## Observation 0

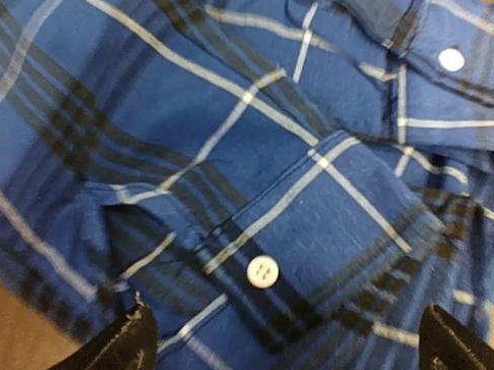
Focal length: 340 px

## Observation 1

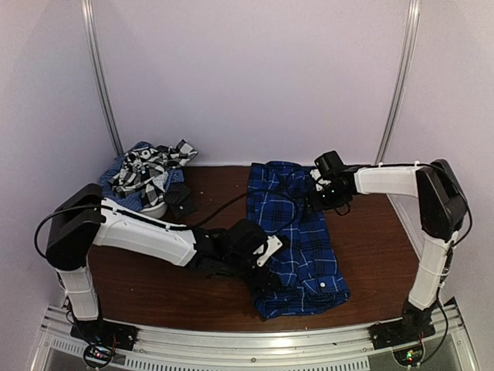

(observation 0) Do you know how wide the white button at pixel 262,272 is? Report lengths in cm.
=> about 1.2 cm
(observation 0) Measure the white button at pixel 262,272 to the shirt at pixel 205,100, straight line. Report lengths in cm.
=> about 7.2 cm
